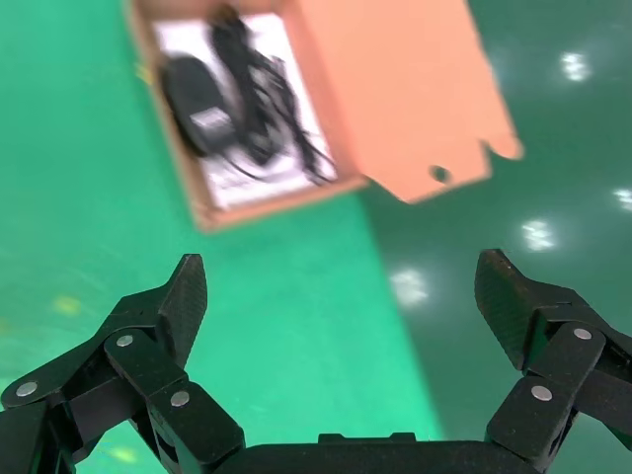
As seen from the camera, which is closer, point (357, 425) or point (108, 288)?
point (108, 288)

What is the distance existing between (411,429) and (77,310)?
37.5cm

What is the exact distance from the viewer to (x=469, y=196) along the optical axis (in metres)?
0.603

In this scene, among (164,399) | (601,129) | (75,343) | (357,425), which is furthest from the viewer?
(601,129)

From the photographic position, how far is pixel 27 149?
1.263 ft

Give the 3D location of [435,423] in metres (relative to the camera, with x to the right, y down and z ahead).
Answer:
(0.142, 0.221, 0.508)

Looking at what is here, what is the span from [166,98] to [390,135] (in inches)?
9.50

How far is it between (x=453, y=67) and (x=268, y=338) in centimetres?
39.6

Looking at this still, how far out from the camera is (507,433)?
0.072 metres

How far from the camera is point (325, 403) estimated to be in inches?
17.95

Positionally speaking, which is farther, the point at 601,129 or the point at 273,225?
the point at 601,129

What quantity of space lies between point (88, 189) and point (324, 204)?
0.806ft

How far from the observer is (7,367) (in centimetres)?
34.6

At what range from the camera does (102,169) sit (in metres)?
0.409

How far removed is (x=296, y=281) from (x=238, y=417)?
0.148 metres

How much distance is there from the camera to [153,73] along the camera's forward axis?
43.5 cm

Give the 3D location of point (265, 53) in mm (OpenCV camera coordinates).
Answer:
(-59, -213, 502)

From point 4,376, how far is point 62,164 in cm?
18.9

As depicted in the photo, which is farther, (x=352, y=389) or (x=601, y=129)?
(x=601, y=129)

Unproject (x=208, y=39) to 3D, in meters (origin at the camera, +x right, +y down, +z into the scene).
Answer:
(-0.119, -0.219, 0.476)

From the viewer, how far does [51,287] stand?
37.1cm

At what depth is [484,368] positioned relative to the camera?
554 millimetres

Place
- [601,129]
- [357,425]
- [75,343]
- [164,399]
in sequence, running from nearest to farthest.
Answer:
1. [164,399]
2. [75,343]
3. [357,425]
4. [601,129]
